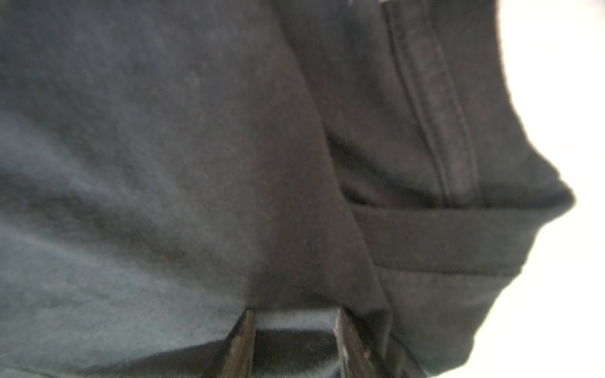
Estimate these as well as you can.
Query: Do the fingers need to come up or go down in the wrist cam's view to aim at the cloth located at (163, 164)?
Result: up
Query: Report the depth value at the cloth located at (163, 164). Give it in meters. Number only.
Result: 0.067
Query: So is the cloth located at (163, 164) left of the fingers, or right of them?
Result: left
